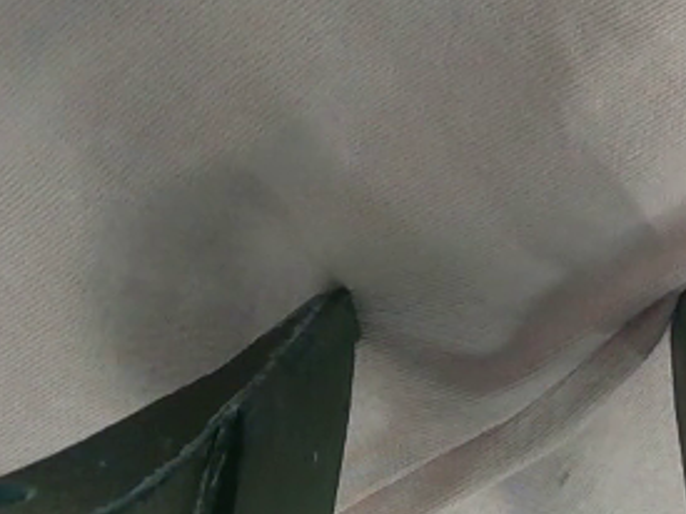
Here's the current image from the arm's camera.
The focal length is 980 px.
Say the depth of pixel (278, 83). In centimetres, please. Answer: 13.5 cm
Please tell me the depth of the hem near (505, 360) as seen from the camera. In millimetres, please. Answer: 153 mm
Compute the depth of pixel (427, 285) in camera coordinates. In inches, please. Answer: 5.9 in
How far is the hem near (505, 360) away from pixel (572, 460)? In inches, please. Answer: 1.1 in
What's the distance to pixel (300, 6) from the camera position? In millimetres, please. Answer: 128 mm
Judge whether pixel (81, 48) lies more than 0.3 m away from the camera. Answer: no
